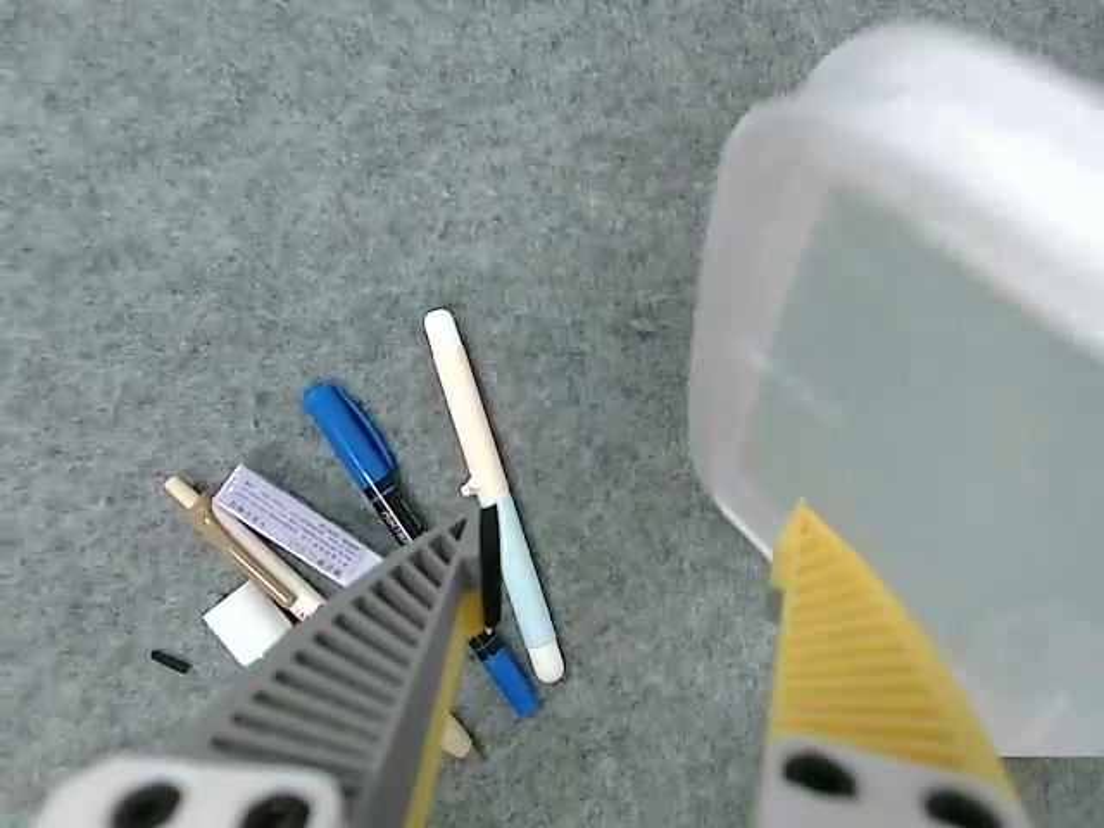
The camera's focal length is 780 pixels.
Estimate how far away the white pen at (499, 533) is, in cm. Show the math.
Real size ≈ 14.0 cm
Endpoints: (429, 313), (547, 681)
Size in the image = √((547 − 429)² + (681 − 313)²) = 386 px
Distance = focal length × real size / size in the image = 780 × 14.0 / 386 = 28.3 cm
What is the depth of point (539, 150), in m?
0.309
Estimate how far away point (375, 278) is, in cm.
28.9
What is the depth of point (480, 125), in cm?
30.4
